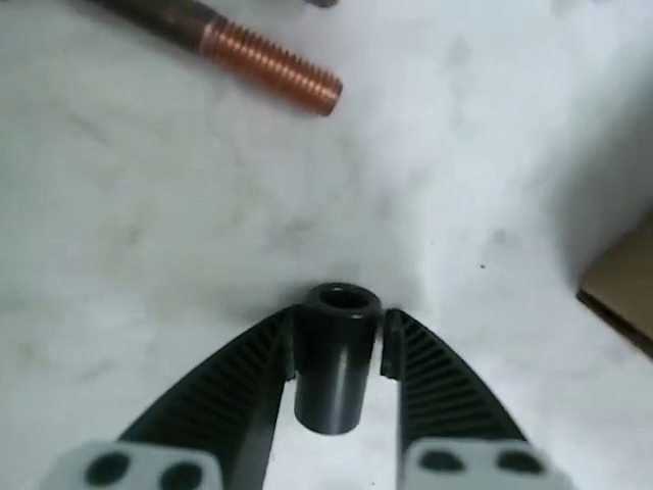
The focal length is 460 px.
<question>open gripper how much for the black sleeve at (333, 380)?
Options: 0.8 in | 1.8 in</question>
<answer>0.8 in</answer>
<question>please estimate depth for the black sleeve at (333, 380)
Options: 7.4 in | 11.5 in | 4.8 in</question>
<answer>4.8 in</answer>
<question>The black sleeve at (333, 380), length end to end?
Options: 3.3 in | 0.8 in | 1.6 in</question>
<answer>1.6 in</answer>
